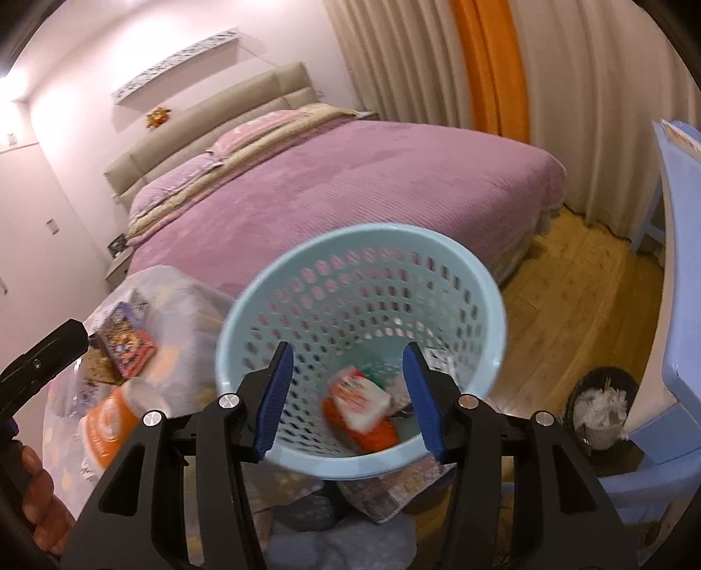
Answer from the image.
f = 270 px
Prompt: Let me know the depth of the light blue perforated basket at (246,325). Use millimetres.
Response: roughly 280 mm

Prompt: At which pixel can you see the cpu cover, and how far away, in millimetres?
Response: I don't see the cpu cover anywhere in the frame.

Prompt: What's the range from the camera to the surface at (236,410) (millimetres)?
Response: roughly 71 mm

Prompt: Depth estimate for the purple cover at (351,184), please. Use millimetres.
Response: roughly 836 mm

